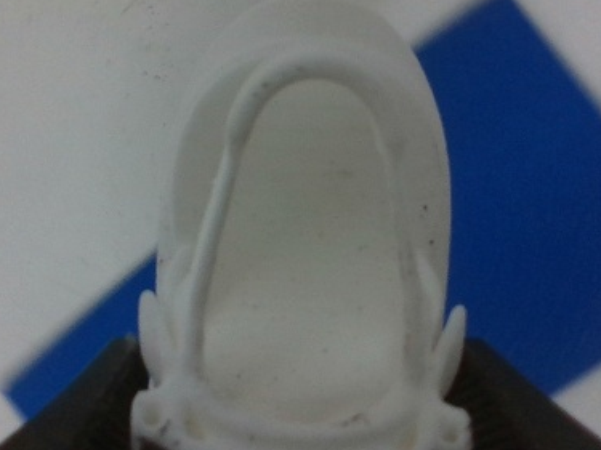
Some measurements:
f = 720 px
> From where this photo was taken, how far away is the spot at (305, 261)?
0.120 meters.
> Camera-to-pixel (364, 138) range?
0.127 meters.
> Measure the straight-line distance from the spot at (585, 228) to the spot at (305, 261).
0.101 meters.
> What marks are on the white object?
It has a few small dark specks on it.
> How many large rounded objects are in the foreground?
One
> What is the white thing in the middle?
A rounded piece with a raised rim
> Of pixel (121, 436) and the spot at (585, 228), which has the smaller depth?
Pixel (121, 436).
